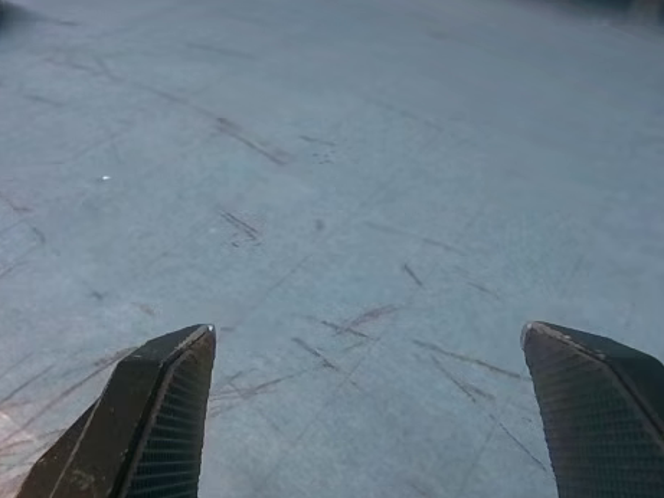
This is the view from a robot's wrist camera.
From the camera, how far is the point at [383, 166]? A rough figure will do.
23 cm.
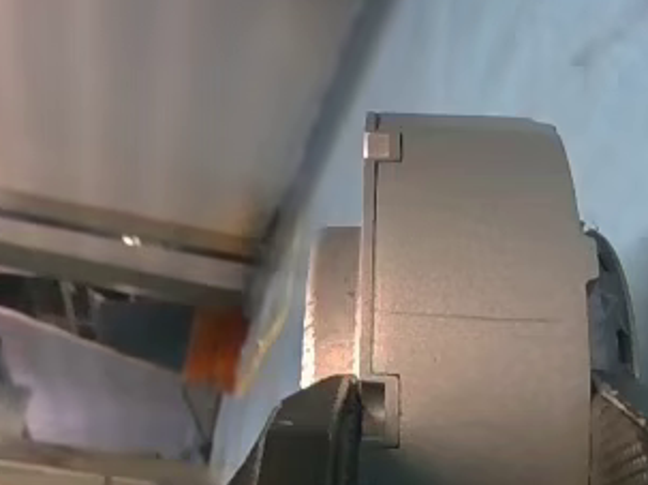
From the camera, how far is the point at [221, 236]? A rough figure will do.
105 cm.
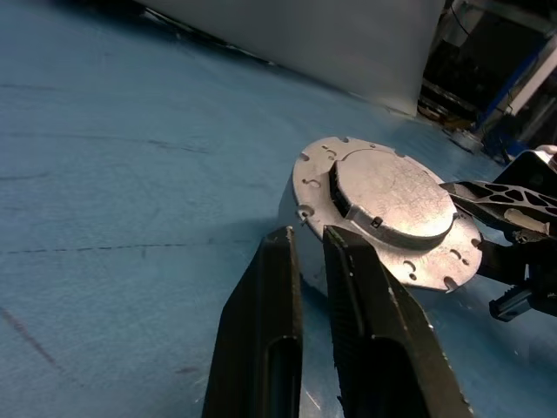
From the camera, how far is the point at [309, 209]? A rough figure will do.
14 cm.
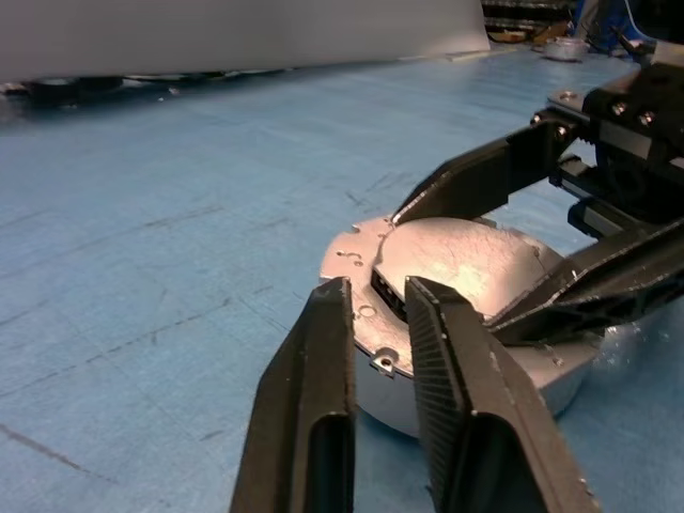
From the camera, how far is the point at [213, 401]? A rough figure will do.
14 cm.
